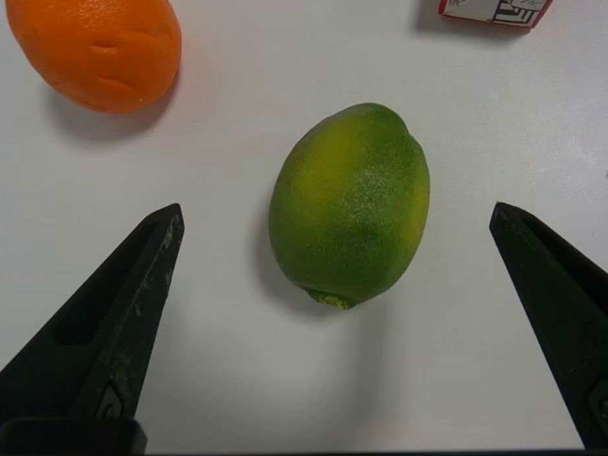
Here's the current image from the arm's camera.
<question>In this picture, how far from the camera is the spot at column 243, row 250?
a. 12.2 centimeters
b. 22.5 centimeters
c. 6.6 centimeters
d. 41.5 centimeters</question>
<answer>b</answer>
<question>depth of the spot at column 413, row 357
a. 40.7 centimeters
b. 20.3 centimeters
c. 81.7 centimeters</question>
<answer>b</answer>
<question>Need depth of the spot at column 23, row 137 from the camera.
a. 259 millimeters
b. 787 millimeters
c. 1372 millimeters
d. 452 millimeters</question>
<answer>a</answer>
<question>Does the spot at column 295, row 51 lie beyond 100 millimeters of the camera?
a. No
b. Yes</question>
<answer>b</answer>
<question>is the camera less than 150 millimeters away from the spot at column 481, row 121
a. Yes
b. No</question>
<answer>b</answer>
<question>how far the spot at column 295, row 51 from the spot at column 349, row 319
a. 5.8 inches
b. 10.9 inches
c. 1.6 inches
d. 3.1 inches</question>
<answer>a</answer>
